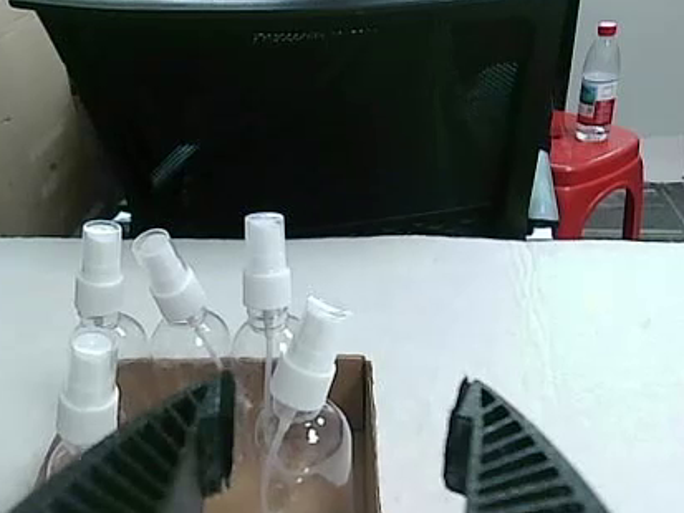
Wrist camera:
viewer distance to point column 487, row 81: 0.66 metres
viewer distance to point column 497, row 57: 0.64 metres
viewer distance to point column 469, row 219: 0.80 metres
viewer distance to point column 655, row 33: 2.20 metres
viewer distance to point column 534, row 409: 0.43 metres
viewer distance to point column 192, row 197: 0.80 metres
